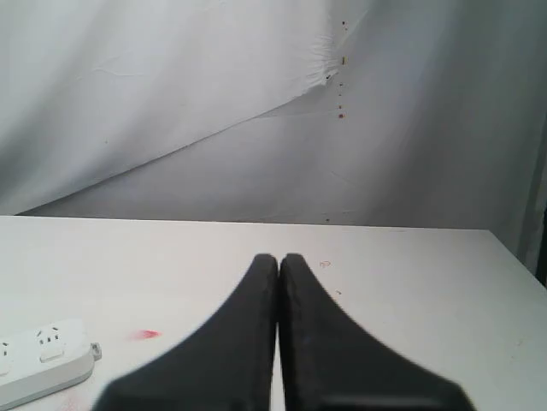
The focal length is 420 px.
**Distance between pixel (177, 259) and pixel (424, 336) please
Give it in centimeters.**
In the real scene, pixel (177, 259) and pixel (424, 336) are separated by 33.3 centimeters, point to point.

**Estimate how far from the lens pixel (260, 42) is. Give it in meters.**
From the lens, pixel (260, 42) is about 0.845 meters away.

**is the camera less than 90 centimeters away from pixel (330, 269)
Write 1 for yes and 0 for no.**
1

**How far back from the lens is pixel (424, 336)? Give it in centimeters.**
The z-distance from the camera to pixel (424, 336) is 44.7 centimeters.

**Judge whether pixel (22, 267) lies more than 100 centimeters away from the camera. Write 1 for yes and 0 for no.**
0

